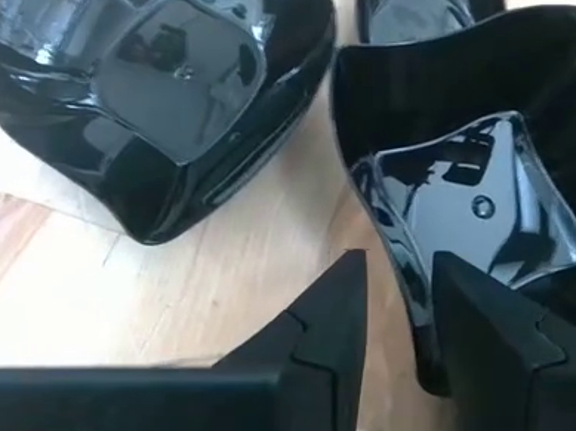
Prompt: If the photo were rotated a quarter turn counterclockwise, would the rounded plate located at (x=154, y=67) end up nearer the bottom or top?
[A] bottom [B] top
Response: A

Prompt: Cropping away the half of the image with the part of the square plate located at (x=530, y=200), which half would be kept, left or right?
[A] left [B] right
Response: A

